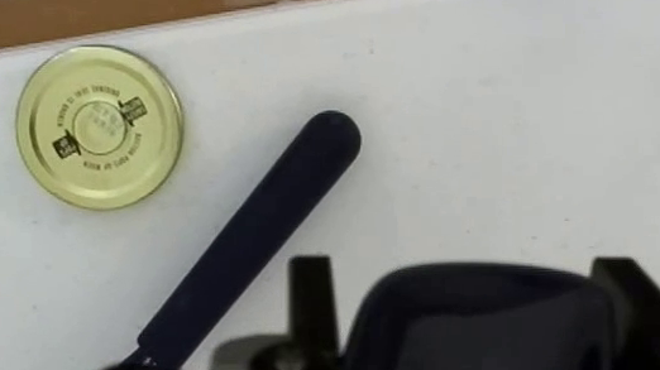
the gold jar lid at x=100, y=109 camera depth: 37.3 centimetres
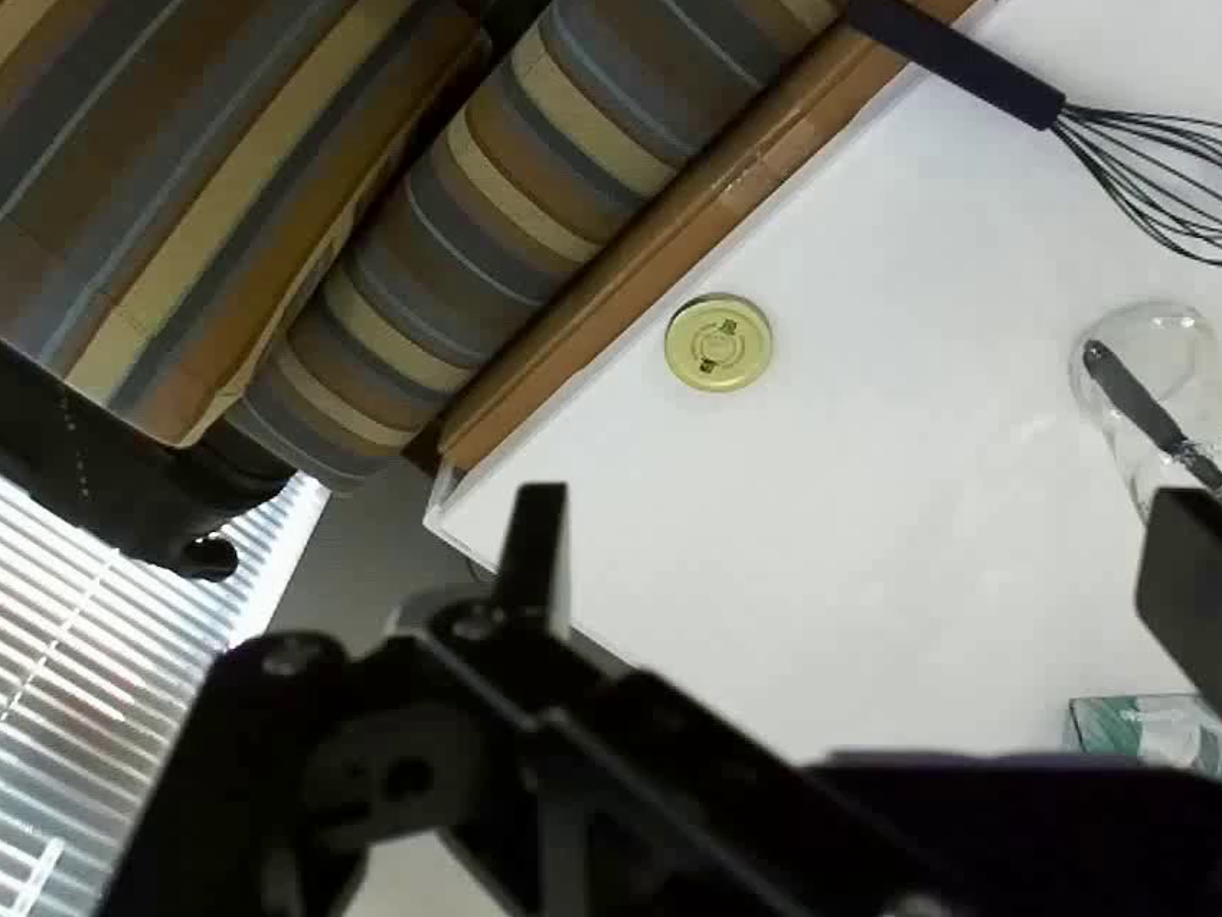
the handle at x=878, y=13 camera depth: 54.2 centimetres
